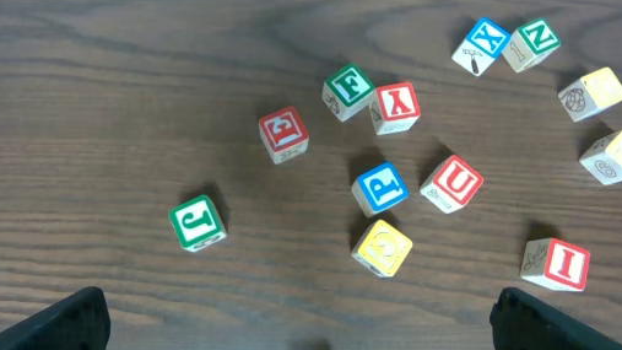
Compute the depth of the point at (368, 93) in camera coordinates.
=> About 315 mm.
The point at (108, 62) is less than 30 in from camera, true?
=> Yep.
